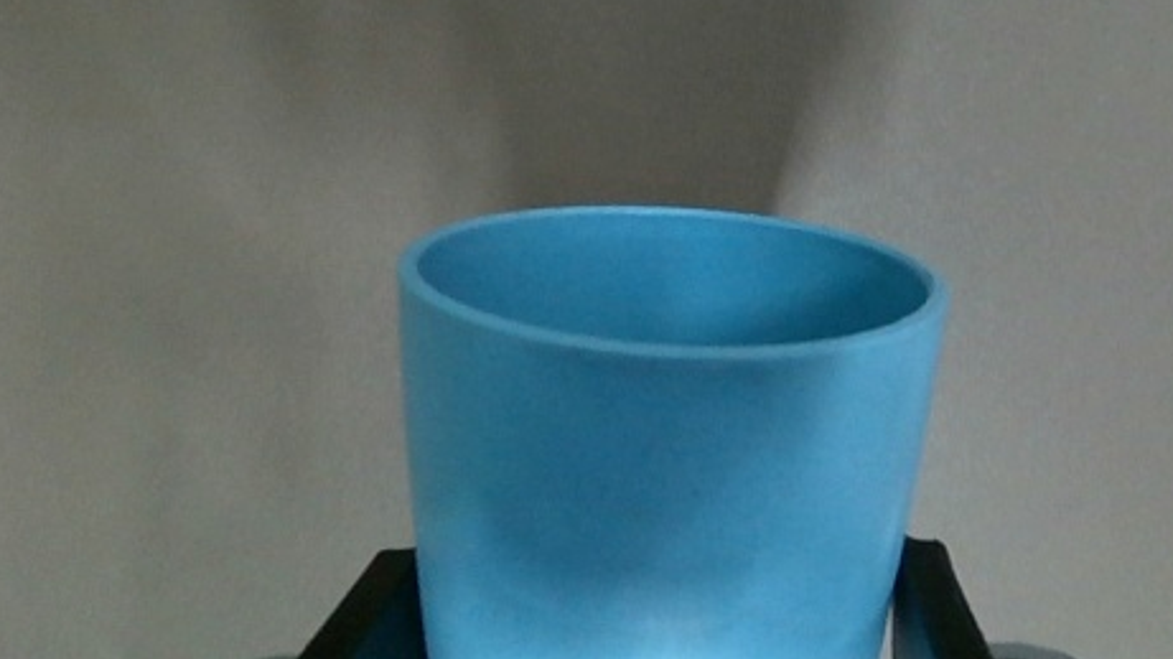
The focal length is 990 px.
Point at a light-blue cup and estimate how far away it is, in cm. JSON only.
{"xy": [667, 405], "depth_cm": 11.6}
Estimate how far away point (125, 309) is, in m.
0.245
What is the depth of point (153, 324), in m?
0.247
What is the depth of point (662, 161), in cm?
23.5
